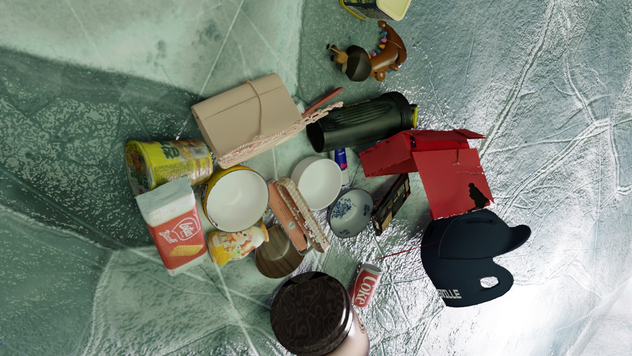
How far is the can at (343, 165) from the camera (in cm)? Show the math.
Edges: (336, 149), (345, 188)
True size parallel to the image plane ≈ 8.1 cm
Size in pixels = √((345 − 336)² + (188 − 149)²) = 40 px
Focal length ≈ 450 px
Distance = focal length × true size / size in pixels = 450 × 8.1 / 40 = 91.1 cm
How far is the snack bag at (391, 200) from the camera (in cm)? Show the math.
Edges: (408, 176), (373, 227)
True size parallel to the image plane ≈ 13.8 cm
Size in pixels = √((408 − 373)² + (227 − 176)²) = 62 px
Distance = focal length × true size / size in pixels = 450 × 13.8 / 62 = 100.2 cm
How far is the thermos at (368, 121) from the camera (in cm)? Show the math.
Edges: (308, 140), (417, 105)
True size parallel to the image plane ≈ 22.0 cm
Size in pixels = √((417 − 308)² + (140 − 105)²) = 114 px
Distance = focal length × true size / size in pixels = 450 × 22.0 / 114 = 86.8 cm
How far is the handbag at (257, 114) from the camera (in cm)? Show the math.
Edges: (216, 160), (342, 101)
True size parallel to the image plane ≈ 21.3 cm
Size in pixels = √((342 − 216)² + (160 − 101)²) = 139 px
Distance = focal length × true size / size in pixels = 450 × 21.3 / 139 = 69.0 cm
